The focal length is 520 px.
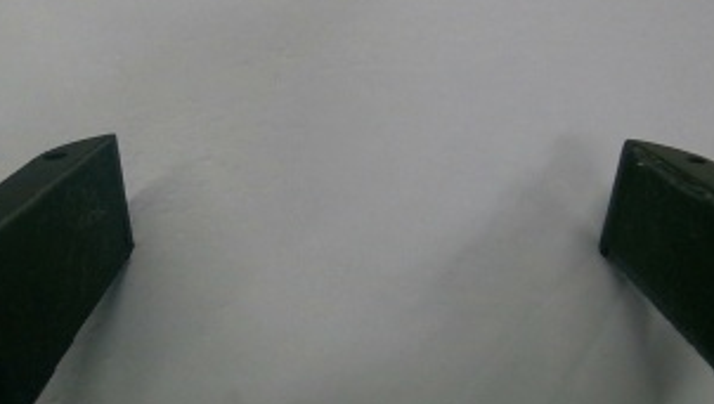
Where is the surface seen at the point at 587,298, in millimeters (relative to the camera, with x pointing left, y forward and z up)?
(-44, 101, -18)

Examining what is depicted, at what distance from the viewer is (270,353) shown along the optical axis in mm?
93

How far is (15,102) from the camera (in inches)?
4.20

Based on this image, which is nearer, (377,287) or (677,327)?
(677,327)

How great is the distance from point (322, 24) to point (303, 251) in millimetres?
55

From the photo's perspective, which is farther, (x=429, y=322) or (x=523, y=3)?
(x=523, y=3)

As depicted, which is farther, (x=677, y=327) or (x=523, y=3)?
(x=523, y=3)

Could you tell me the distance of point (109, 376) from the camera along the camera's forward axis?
90mm

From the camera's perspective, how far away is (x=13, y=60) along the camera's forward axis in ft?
0.36

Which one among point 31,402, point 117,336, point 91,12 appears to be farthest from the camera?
point 91,12

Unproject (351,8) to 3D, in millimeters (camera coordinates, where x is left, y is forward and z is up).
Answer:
(2, 122, 47)

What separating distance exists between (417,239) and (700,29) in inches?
3.60

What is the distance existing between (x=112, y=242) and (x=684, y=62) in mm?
131

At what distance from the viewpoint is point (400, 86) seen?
0.377 ft

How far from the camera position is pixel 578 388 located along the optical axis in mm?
95

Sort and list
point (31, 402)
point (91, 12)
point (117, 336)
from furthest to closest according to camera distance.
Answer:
point (91, 12)
point (117, 336)
point (31, 402)

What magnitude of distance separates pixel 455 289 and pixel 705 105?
0.07m

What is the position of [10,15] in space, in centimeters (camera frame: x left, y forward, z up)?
(8.2, 11.4, 4.4)

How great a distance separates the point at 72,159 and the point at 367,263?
5.5cm

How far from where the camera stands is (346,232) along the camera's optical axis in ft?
0.33

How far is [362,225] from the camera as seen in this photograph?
4.04 inches

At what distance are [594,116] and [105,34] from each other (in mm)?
113

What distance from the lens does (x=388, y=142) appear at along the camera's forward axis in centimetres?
11.0
